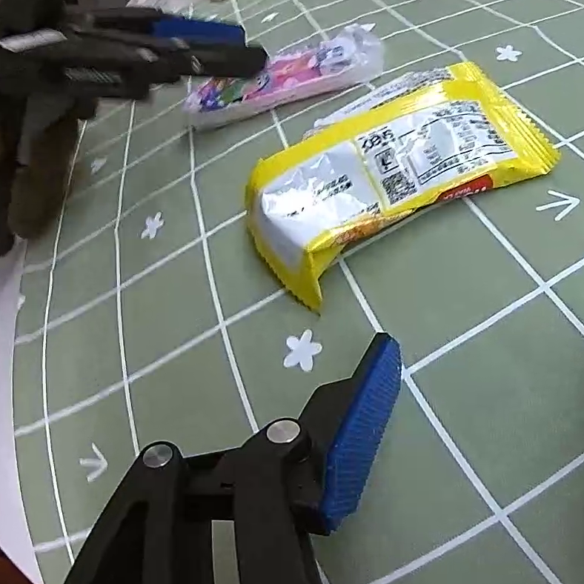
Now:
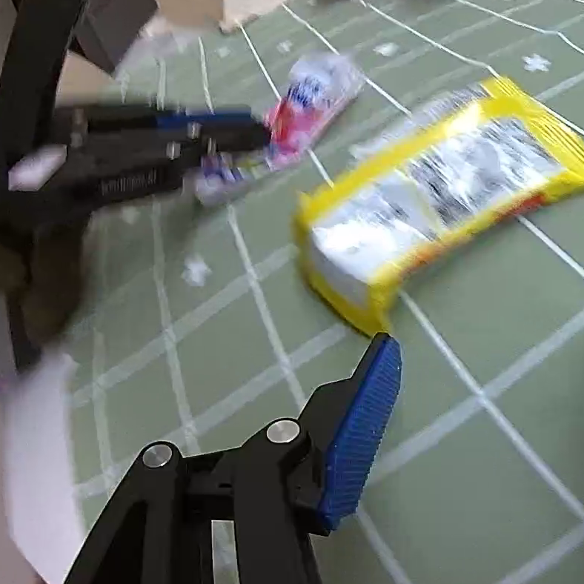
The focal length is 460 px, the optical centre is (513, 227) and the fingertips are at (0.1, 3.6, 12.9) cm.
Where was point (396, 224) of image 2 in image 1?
[340, 195]
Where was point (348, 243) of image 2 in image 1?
[292, 209]
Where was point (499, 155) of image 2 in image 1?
[452, 136]
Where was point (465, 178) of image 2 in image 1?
[414, 156]
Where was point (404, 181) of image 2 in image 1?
[354, 153]
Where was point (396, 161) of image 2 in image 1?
[350, 134]
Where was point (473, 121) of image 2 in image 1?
[432, 101]
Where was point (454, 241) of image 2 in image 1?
[395, 216]
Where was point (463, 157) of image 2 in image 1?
[416, 134]
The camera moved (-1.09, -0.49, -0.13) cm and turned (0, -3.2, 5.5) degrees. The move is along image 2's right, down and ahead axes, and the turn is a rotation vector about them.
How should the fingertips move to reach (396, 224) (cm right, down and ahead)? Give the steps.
In image 1: (340, 195)
Lens distortion: too large to triangulate
Estimated depth ≈ 14.6 cm
Right of the camera = (x - centre x) · depth / focal length = (396 - 513) · 14.6 / 460 = -3.7 cm
Down from the camera = (y - centre y) · depth / focal length = (224 - 227) · 14.6 / 460 = -0.1 cm
Offset = (right, down, depth) - fingertips = (-3.7, -0.1, 14.6) - (0.1, 3.6, 12.9) = (-3.8, -3.7, 1.7) cm
Between the fingers? no
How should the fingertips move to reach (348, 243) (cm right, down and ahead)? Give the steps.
In image 1: (292, 209)
Lens distortion: too large to triangulate
Estimated depth ≈ 14.0 cm
Right of the camera ≈ -5.3 cm
Down from the camera ≈ 0.5 cm
Offset = (right, down, depth) - fingertips = (-5.3, 0.5, 14.0) - (0.1, 3.6, 12.9) = (-5.4, -3.1, 1.1) cm
Between the fingers? no
